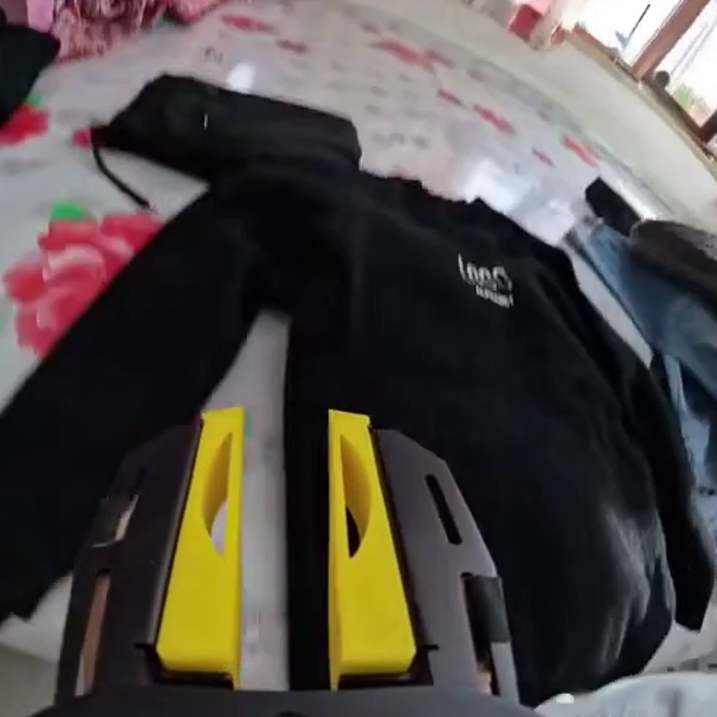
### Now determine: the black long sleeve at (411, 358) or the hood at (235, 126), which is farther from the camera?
the hood

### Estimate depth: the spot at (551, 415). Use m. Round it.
around 0.42 m

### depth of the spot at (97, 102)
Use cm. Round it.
around 48 cm

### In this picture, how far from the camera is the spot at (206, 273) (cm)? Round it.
around 33 cm

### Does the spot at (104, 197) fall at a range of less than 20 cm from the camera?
no

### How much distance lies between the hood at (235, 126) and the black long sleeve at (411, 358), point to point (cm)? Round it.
around 39 cm

